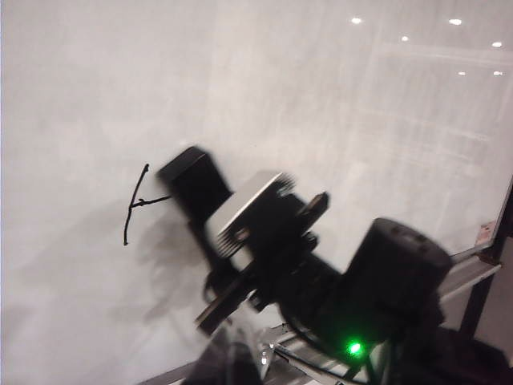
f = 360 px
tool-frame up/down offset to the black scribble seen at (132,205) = down 9.6 cm
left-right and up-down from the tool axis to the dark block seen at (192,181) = left 6.0 cm, then down 7.7 cm
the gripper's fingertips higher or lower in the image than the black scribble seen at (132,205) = lower
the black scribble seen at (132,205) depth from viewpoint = 34.2 cm
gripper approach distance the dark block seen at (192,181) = 24.1 cm
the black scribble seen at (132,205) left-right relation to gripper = left
